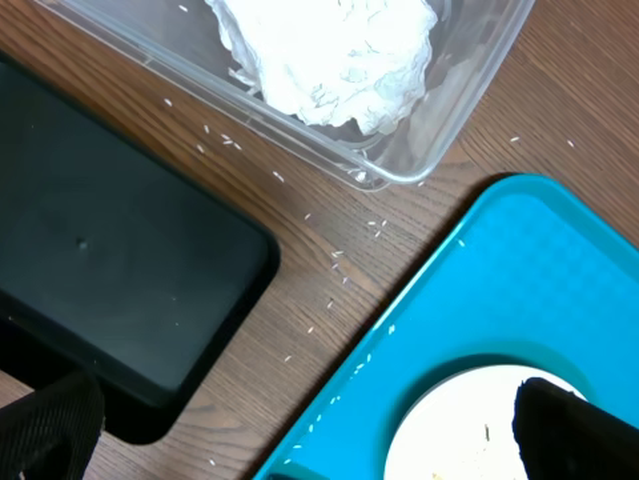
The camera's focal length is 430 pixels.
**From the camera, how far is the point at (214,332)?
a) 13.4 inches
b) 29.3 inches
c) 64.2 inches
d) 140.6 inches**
a

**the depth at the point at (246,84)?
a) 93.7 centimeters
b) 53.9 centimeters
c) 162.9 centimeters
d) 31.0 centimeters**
d

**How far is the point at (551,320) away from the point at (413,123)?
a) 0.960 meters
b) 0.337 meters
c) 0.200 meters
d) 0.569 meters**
c

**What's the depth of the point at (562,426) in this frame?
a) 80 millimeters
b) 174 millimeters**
a

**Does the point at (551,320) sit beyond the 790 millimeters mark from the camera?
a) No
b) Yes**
a

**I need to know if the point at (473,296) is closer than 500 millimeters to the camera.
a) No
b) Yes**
b

